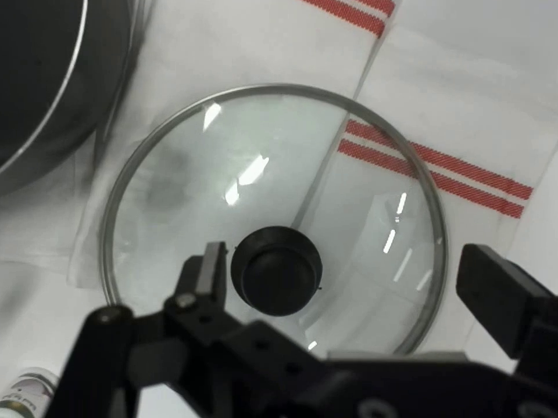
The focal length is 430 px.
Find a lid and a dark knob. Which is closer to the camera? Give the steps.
Lid: pixel (276, 172), depth ~ 30.4 cm
Dark knob: pixel (276, 262), depth ~ 25.1 cm
Compare the depths: 25.1 < 30.4
Closer: dark knob
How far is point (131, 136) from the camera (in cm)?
30.2
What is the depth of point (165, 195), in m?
0.308
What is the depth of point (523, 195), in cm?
30.4
